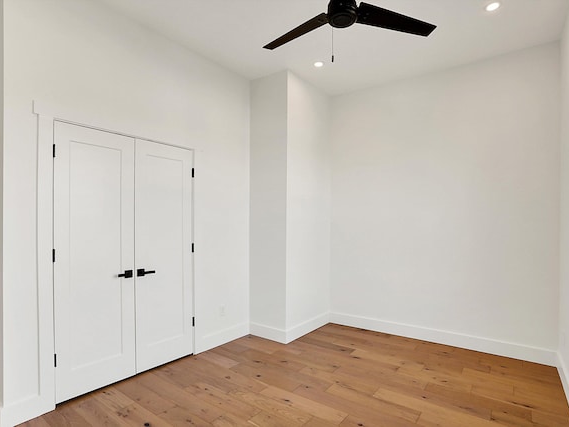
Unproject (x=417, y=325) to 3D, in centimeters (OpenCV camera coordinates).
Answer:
(161, 136, 404)

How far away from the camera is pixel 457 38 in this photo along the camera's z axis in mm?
3238

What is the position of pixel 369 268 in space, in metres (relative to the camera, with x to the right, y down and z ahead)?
(1.12, 0.73, 4.40)

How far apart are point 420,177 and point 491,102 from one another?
1.06m

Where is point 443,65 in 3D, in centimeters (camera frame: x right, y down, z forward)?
(182, -169, 382)

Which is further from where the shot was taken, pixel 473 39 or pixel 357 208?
pixel 357 208

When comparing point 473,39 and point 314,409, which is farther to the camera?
point 473,39

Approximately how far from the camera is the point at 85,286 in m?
2.71

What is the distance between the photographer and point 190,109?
3.58 metres

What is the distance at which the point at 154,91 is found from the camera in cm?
323

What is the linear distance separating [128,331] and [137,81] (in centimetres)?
228

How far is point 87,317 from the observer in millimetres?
2727

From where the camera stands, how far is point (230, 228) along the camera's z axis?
13.2 ft

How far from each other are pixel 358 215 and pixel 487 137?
5.66 ft

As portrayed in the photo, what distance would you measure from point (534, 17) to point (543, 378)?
3.19m

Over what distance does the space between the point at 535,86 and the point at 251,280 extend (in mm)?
3765

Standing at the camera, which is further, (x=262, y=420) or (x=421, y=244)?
(x=421, y=244)

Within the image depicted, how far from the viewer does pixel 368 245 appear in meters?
4.42

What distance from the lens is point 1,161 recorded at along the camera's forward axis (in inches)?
91.5

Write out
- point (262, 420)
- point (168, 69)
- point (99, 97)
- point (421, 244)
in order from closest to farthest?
point (262, 420) < point (99, 97) < point (168, 69) < point (421, 244)

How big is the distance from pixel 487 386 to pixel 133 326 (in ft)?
10.4

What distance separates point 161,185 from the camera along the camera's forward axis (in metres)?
3.28

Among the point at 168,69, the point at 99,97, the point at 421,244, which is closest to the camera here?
the point at 99,97
